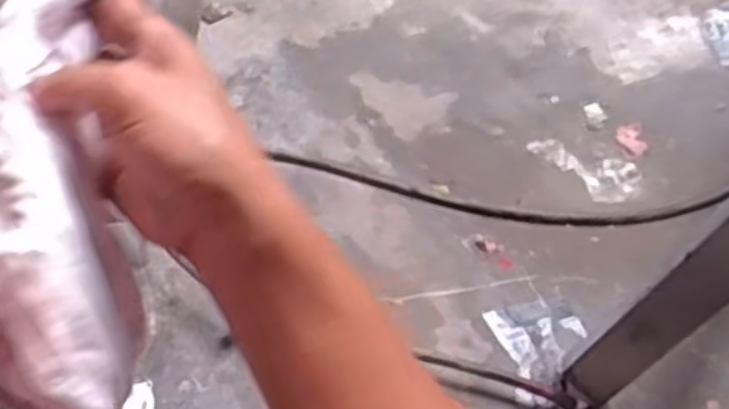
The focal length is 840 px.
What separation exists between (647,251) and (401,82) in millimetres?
402

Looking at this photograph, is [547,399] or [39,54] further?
[547,399]

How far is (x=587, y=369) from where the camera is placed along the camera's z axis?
3.017 feet

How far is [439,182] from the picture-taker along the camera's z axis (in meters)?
1.169

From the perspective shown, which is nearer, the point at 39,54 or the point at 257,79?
the point at 39,54

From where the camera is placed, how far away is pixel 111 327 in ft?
1.168

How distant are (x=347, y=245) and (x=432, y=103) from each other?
34.5 centimetres

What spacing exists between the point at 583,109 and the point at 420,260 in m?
0.420

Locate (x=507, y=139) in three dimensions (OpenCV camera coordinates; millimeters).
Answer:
(184, -86, 1262)

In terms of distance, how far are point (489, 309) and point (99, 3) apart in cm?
73.7

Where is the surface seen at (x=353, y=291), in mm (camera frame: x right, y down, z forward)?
(-6, 35, 345)

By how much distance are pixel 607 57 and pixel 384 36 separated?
344mm

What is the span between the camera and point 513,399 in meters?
0.949

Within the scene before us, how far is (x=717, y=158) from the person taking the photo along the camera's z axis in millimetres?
1287

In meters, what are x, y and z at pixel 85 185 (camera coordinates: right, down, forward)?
(-0.118, -0.009, 0.346)

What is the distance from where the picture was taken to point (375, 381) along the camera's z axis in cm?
34.3

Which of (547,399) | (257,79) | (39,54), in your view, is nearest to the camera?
(39,54)

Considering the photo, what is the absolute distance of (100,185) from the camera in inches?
14.39

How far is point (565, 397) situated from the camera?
94.4 cm

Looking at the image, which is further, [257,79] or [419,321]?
[257,79]

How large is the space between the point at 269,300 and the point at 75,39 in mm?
151

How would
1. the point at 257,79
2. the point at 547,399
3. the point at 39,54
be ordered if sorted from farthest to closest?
the point at 257,79 → the point at 547,399 → the point at 39,54

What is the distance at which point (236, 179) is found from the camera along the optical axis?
0.327m
